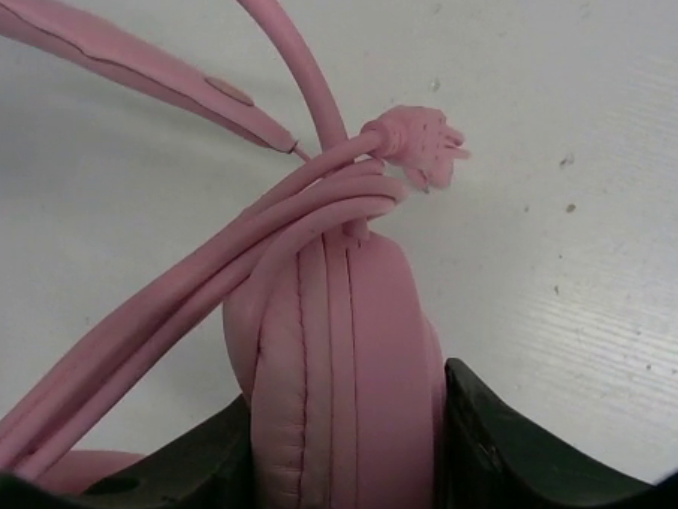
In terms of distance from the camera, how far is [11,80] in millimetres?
433

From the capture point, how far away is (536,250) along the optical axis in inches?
13.10

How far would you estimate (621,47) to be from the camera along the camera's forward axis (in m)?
0.324

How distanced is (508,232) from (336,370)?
26.0cm

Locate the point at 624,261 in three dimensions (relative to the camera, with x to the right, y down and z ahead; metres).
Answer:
(0.160, 0.004, 0.320)

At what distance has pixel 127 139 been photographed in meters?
0.406

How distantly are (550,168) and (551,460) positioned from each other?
0.919 feet

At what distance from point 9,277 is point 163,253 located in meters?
0.124

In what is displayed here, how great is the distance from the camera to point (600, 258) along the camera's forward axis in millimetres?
323

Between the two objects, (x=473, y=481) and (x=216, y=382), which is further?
(x=216, y=382)

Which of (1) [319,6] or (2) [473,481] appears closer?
(2) [473,481]

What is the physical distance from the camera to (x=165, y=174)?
0.398m

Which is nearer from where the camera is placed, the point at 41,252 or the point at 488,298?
the point at 488,298

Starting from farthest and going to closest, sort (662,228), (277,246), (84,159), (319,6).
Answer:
1. (84,159)
2. (319,6)
3. (662,228)
4. (277,246)

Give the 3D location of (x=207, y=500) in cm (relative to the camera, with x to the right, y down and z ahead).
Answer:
(-1.4, 2.7, 6.3)

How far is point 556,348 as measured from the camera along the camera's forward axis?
328mm

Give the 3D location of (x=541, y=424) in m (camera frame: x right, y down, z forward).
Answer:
(0.116, 0.098, 0.329)

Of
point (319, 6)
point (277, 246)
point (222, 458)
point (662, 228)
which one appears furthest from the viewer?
point (319, 6)

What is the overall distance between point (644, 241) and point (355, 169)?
258 millimetres

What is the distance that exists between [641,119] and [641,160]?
0.92 inches

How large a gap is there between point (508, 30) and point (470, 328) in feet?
0.574

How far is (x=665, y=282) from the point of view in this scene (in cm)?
31.4

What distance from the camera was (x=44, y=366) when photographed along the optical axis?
1.373ft
